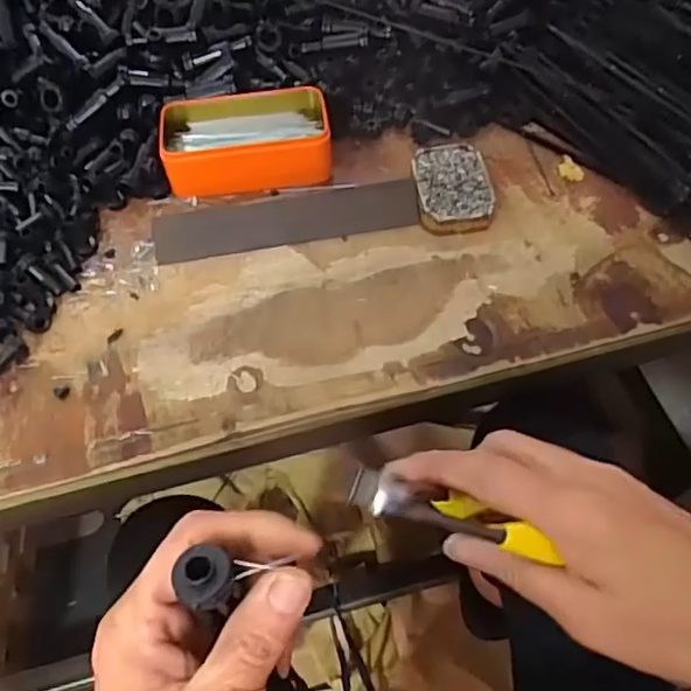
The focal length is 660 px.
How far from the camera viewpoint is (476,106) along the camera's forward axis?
1.958ft

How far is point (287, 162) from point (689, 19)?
376 millimetres

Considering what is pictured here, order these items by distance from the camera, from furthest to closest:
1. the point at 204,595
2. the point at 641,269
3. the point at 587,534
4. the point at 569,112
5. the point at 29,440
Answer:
the point at 569,112, the point at 641,269, the point at 29,440, the point at 587,534, the point at 204,595

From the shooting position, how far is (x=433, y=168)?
1.830 ft

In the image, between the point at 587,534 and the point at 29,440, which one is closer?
the point at 587,534

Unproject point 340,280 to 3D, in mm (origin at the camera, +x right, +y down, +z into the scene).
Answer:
(-4, -51, 522)

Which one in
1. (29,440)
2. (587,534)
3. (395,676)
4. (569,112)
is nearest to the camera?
(587,534)

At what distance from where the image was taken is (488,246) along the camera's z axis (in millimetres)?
533

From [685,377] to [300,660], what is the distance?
2.342ft

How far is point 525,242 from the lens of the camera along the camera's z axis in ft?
1.75

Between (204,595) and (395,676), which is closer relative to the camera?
(204,595)

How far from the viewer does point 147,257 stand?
54.3 cm

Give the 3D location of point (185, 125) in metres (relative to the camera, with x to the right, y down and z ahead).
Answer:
(-0.144, -0.198, 0.595)

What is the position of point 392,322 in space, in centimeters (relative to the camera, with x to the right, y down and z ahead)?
(3.6, -1.7, 50.1)

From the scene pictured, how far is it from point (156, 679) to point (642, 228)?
1.573ft

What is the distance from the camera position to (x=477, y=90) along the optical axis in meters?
0.59

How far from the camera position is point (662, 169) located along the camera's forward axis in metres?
0.55

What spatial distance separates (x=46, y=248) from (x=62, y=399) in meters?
0.14

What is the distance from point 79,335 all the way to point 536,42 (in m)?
0.50

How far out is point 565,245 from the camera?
0.53 meters

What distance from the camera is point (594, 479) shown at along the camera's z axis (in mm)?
264

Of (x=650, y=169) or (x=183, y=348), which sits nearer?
(x=183, y=348)

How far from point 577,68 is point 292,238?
319 millimetres
